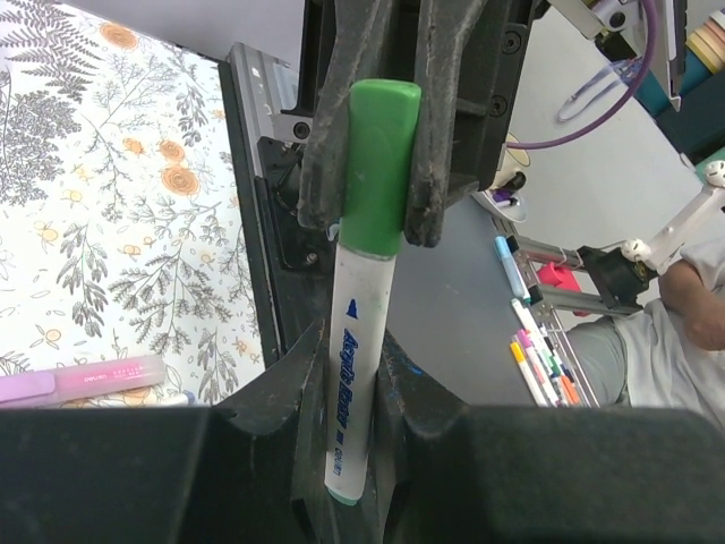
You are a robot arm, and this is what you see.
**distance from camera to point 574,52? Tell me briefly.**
2.38 meters, roughly.

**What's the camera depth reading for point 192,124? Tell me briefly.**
Somewhere near 0.52 meters.

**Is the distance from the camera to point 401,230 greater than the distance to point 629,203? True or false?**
False

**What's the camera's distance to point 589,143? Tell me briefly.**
Around 2.27 meters.

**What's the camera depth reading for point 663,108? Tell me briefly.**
It's roughly 1.97 meters from the lens.

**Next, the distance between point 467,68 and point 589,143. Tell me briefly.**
It comes to 2.53 meters.

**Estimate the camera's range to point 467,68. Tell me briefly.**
Estimated at 0.13 meters.

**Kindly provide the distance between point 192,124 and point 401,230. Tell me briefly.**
Around 0.51 meters, point to point.

